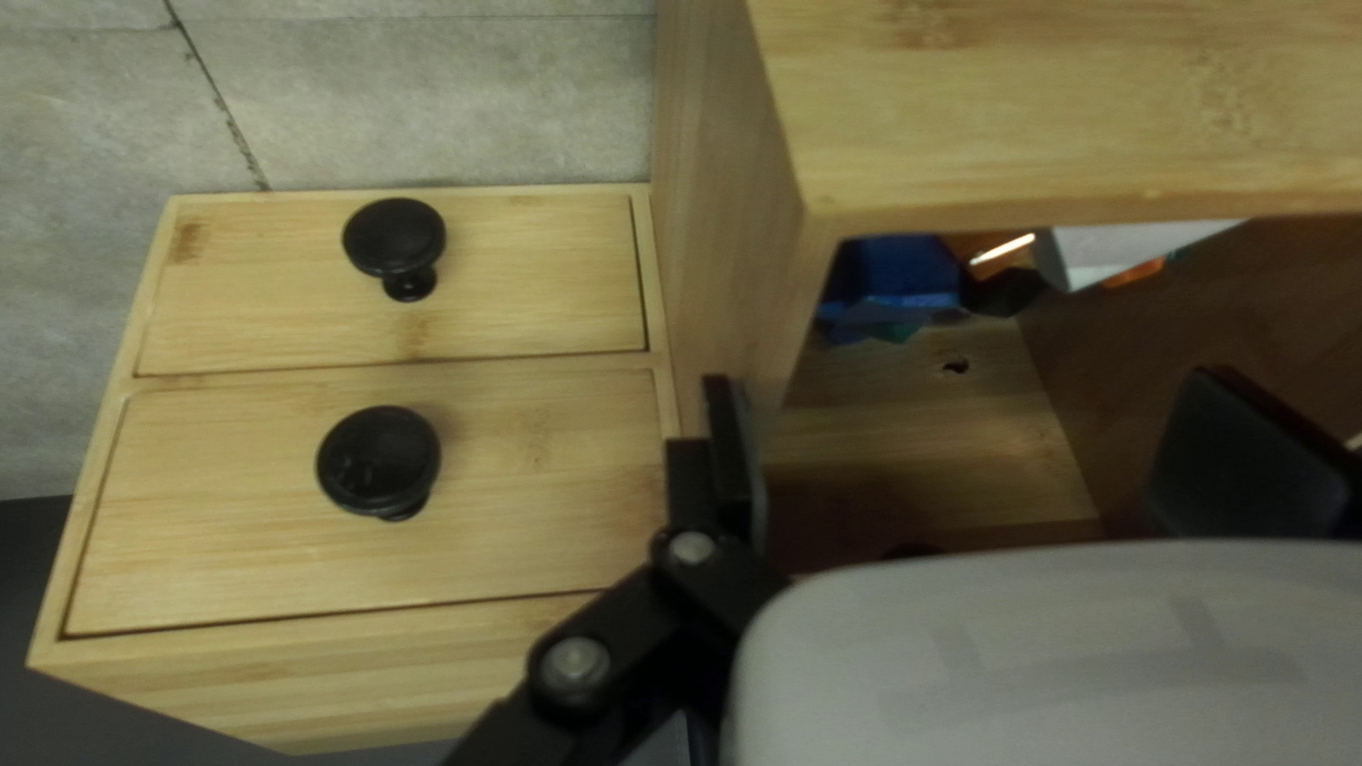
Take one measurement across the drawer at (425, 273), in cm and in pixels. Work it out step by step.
True size ~ 15.6 cm
Edge pixels: (156, 286), (637, 263)
Size in the image = sqrt((637 - 156)**2 + (286 - 263)**2) = 482 px
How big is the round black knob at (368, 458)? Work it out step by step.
True size ~ 3.0 cm
Edge pixels: (320, 448), (437, 473)
Size in the image = sqrt((437 - 320)**2 + (473 - 448)**2) = 120 px
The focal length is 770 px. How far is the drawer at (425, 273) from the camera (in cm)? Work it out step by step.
Distance from the camera = focal length * true size / size in the image = 770 * 15.6 / 482 = 24.9 cm
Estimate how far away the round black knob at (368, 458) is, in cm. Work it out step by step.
Distance from the camera = focal length * true size / size in the image = 770 * 3.0 / 120 = 19.2 cm
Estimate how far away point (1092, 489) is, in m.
0.27
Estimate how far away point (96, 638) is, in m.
0.19
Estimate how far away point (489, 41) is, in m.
0.23
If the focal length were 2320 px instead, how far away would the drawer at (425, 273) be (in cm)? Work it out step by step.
Distance from the camera = focal length * true size / size in the image = 2320 * 15.6 / 482 = 75.1 cm
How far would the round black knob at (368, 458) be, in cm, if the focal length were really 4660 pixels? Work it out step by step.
Distance from the camera = focal length * true size / size in the image = 4660 * 3.0 / 120 = 116.5 cm
